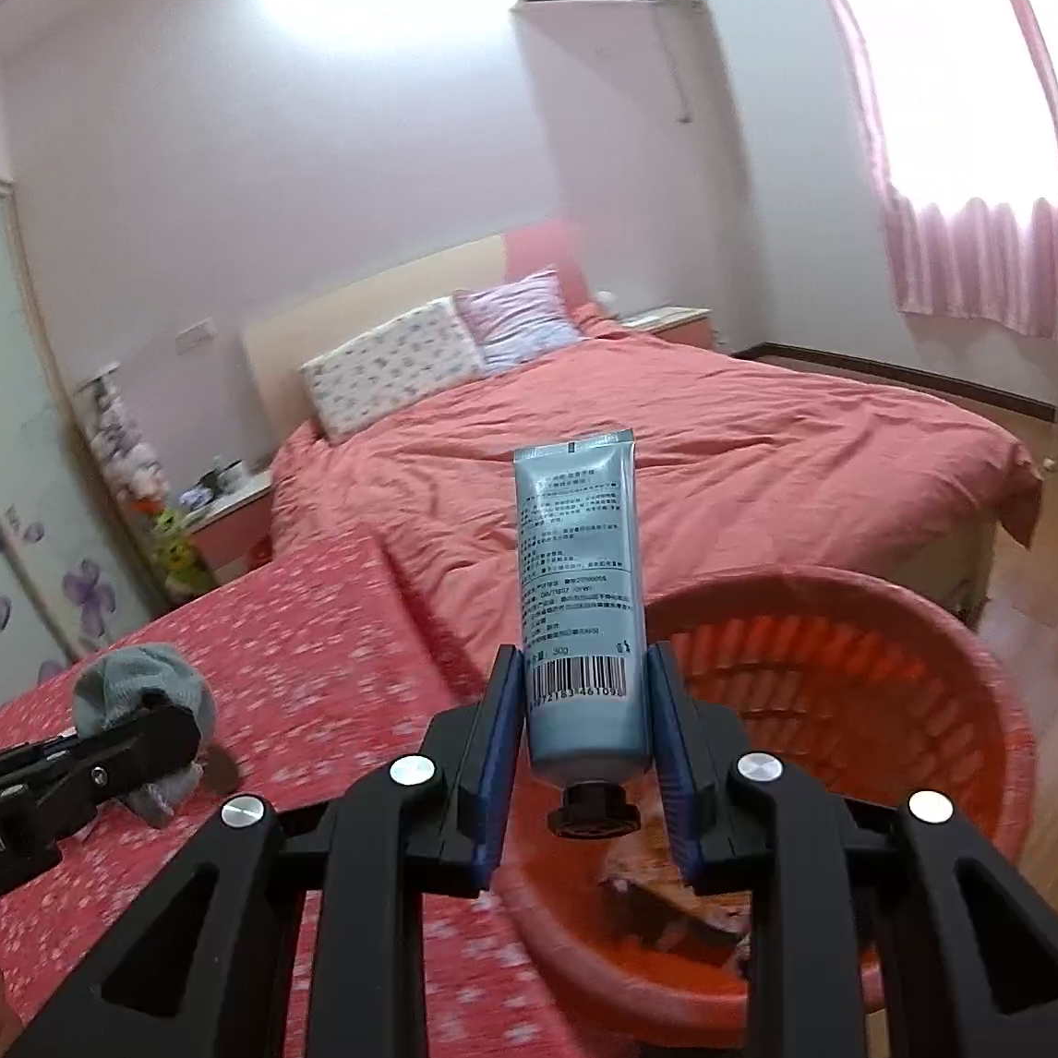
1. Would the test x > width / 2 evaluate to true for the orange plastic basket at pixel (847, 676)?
Yes
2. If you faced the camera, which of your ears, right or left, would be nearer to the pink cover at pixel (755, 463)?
Left
